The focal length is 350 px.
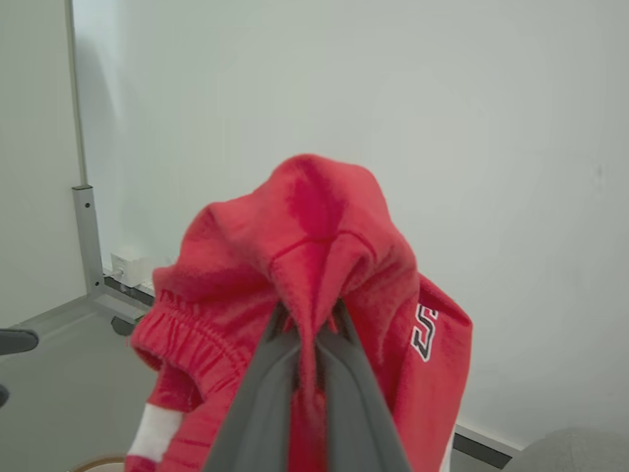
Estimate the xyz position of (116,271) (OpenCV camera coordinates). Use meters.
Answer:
(-0.585, 0.105, 1.019)

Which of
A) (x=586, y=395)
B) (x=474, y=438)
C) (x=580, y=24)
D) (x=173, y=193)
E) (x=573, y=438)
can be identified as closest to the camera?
(x=573, y=438)

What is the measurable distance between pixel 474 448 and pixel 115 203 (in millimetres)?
1114

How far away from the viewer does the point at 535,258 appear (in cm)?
55.6

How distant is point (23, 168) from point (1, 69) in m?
0.194

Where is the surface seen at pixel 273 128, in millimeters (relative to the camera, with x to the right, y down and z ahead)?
(-85, -215, 725)

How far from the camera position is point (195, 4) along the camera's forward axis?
2.411ft

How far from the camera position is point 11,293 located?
0.761 meters

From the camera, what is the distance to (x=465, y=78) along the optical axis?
549mm

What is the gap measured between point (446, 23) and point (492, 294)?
440 millimetres

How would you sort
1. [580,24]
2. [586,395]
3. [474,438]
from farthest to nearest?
[474,438]
[586,395]
[580,24]

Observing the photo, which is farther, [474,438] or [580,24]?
[474,438]

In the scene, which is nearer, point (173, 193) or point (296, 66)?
point (296, 66)

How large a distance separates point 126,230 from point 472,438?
1.044 meters

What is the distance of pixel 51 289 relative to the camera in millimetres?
841

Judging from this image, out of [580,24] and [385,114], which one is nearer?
[580,24]

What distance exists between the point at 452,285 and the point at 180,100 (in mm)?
709

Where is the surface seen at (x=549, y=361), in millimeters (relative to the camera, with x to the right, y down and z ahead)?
(407, 217, 579)

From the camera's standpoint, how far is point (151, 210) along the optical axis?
96.2cm

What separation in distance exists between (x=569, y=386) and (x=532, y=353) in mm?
83

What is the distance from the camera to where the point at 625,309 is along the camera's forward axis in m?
0.511

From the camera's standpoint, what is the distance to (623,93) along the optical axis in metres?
0.462

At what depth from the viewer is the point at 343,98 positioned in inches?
25.33
